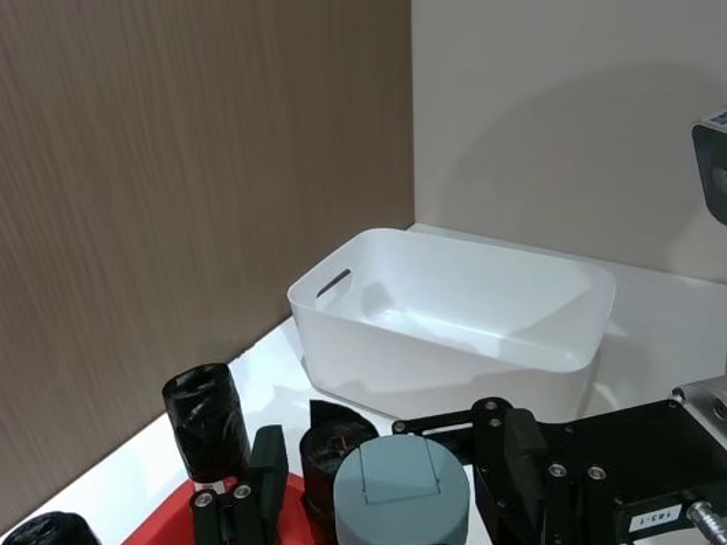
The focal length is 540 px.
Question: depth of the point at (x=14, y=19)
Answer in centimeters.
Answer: 38.2 cm

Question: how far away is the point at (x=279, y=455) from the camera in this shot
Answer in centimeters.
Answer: 17.5 cm

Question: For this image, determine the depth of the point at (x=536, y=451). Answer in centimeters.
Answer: 20.5 cm

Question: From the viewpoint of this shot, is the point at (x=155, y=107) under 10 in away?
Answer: no

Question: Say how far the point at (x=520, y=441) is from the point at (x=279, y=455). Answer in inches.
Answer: 3.7 in

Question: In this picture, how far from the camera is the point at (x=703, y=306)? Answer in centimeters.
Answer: 68.7 cm

